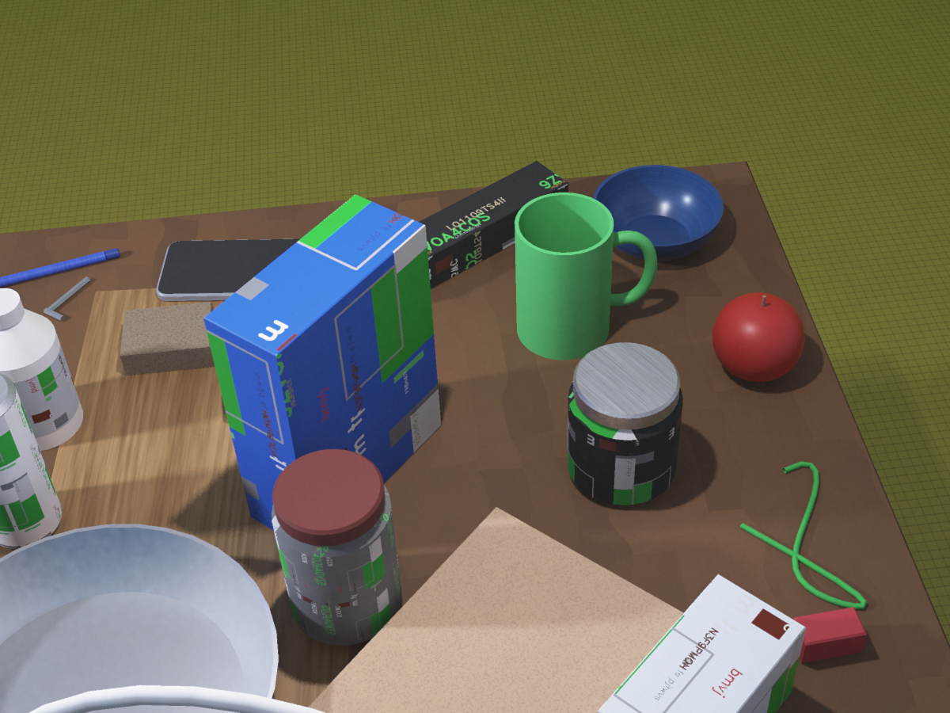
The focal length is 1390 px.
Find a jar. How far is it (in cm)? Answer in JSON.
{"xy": [624, 423], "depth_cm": 93.5}
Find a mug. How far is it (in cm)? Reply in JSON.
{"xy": [572, 281], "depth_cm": 104.8}
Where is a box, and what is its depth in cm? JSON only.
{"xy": [165, 339], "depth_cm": 110.5}
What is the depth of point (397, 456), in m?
1.019
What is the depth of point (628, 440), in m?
0.942
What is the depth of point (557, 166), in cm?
256.3
